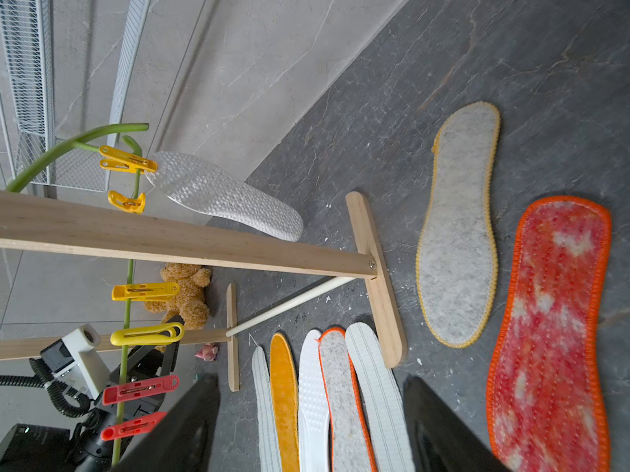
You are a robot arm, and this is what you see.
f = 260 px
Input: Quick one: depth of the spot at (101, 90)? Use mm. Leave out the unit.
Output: 475
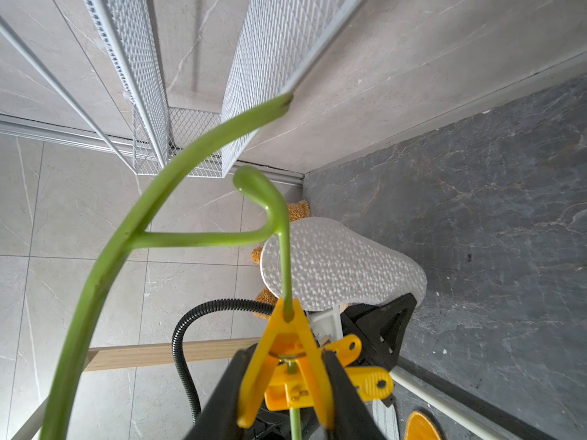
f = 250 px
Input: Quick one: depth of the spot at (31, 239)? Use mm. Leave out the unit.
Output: 576
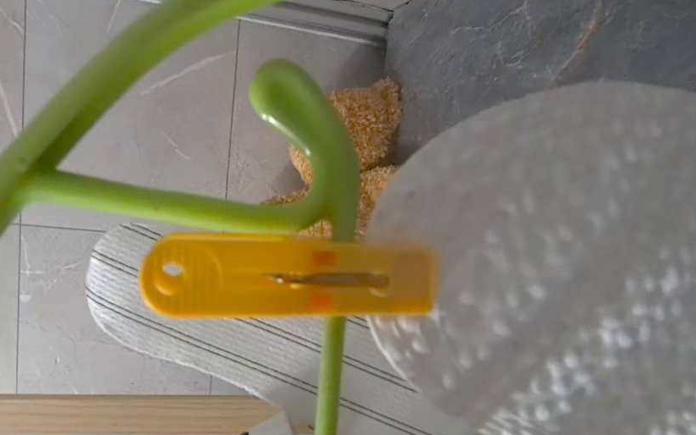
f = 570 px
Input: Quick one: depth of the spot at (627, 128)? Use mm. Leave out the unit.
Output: 124
